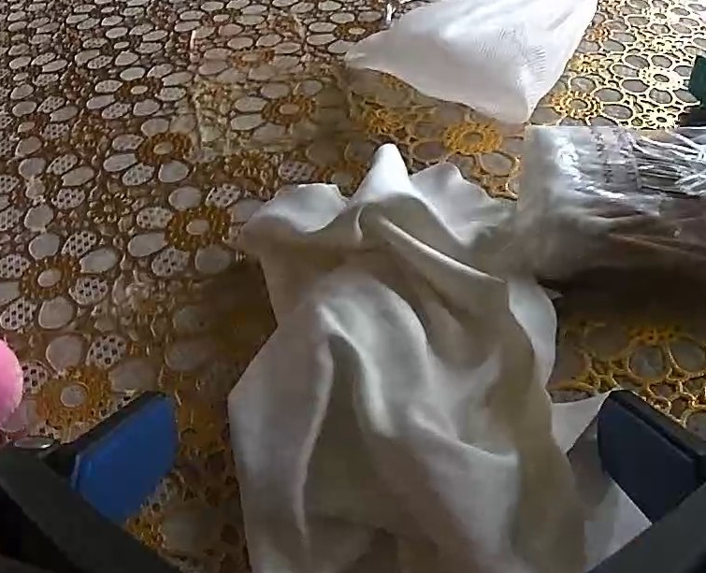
From where the picture was taken, the white cloth at pixel (396, 357) is about 0.153 m away.
From where the picture was taken, the spot at (415, 477) is about 0.131 m away.
The distance between the camera and the spot at (93, 206) comes out to 0.219 m.
Straight-line distance, the white cloth at pixel (396, 357) to the spot at (33, 361): 0.099 m.
Of the spot at (118, 93) and the spot at (684, 138), the shallower in depth is the spot at (684, 138).
The spot at (415, 477) and the spot at (545, 217) are 0.079 m apart.
From the lens, the spot at (349, 528) is about 0.136 m away.
In this image, the depth of the spot at (545, 217) is roughly 0.174 m.
